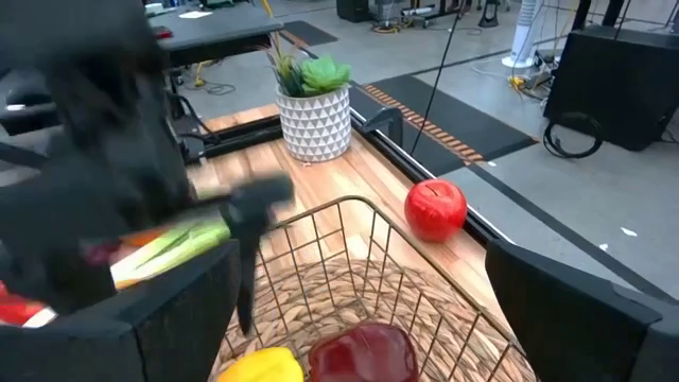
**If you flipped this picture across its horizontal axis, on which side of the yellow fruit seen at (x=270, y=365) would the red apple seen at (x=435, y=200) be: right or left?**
right

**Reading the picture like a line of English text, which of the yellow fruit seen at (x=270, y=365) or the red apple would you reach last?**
the red apple

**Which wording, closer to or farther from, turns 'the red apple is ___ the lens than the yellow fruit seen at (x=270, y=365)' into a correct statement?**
farther from

